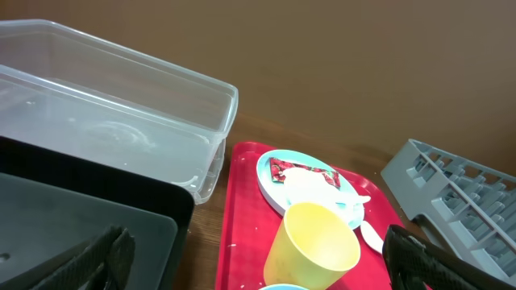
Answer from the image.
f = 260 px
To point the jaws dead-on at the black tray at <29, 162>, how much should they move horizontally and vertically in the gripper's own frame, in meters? 0.23 m left, 0.06 m down.
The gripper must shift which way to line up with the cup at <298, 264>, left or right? Right.
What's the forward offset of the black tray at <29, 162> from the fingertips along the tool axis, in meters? 0.16 m.
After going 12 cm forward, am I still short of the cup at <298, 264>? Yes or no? No.
